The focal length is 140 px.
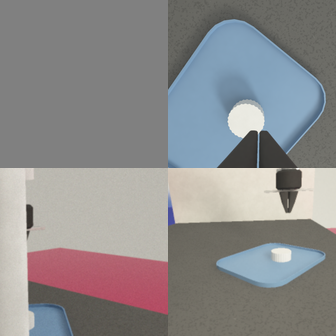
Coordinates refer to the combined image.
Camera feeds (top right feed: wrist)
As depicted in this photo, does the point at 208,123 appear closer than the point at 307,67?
No

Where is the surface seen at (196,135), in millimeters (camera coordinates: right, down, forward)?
(-96, 91, 246)

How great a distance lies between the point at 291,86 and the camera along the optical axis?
222 mm

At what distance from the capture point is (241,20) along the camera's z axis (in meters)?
0.214

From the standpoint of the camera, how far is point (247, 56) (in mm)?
219

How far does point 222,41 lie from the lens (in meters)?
0.218

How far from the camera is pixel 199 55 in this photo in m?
0.224

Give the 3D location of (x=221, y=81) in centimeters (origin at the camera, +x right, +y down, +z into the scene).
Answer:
(-4.9, -0.4, 22.8)

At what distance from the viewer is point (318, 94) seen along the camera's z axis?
0.221 metres

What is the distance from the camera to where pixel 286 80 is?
221 millimetres

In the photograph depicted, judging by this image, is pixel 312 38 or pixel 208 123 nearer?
pixel 312 38

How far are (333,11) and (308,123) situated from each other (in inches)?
7.27

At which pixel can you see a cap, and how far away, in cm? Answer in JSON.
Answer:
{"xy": [246, 117], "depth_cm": 21.0}

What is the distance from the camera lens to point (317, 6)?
20.3 cm

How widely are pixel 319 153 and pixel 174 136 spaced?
261 mm

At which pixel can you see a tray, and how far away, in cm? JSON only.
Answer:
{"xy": [224, 83], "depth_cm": 22.8}

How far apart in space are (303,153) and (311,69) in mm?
153

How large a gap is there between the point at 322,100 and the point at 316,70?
0.052 meters
